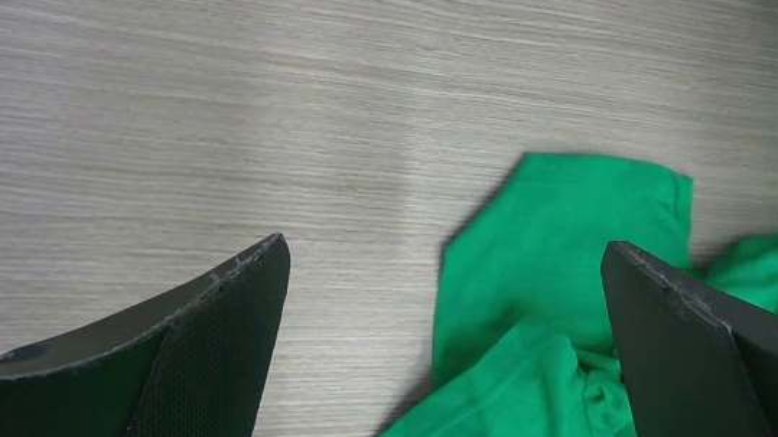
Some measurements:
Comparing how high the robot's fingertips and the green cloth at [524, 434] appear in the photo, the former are higher.
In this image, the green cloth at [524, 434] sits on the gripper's right.
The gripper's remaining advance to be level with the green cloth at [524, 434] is 1.0 centimetres.
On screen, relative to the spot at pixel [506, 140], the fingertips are lower.
